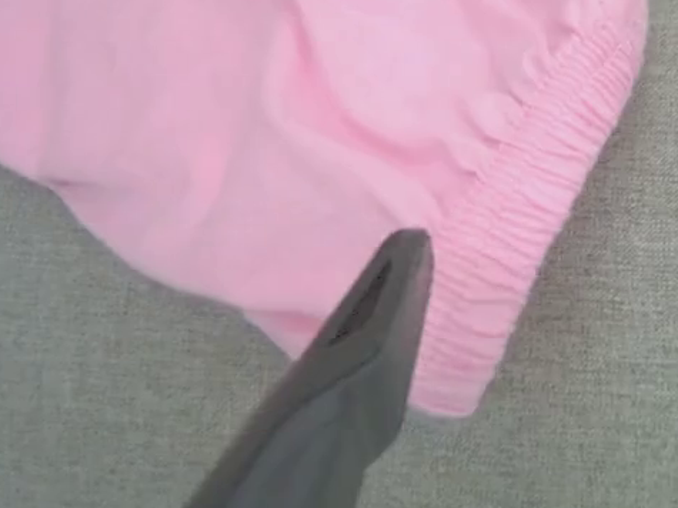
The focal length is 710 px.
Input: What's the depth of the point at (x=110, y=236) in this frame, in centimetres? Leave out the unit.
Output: 19.7
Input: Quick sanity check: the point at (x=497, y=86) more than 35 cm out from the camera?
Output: No.
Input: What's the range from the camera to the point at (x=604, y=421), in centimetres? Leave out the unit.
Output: 16.0
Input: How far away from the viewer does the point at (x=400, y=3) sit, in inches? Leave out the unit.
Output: 6.5
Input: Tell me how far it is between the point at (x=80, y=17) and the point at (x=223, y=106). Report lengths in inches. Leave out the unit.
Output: 2.3
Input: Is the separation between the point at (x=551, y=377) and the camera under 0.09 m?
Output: No.
